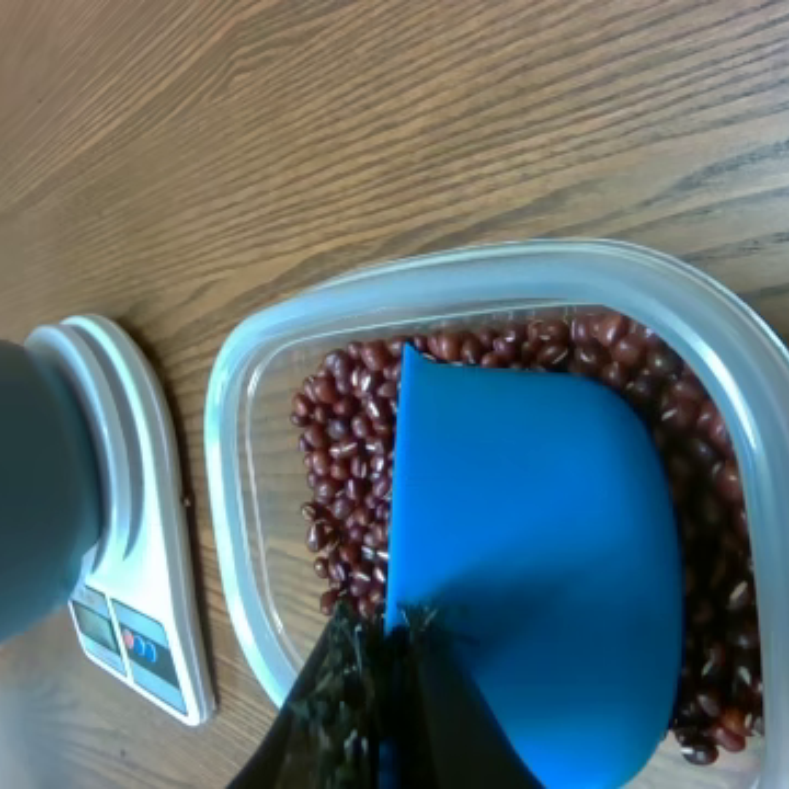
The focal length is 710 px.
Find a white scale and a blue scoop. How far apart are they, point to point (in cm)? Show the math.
White scale: at (134, 616), depth ≈ 39.3 cm
Blue scoop: at (533, 535), depth ≈ 11.4 cm
Difference in the image plane ≈ 19.8 cm
Depth difference = 39.3 - 11.4 = 27.9 cm
Straight-line distance = √(difference in the image plane² + depth difference²) = √(19.8² + 27.9²) = 34.2 cm
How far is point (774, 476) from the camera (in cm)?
9.9
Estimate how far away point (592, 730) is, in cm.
11.4
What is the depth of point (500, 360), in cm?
16.8
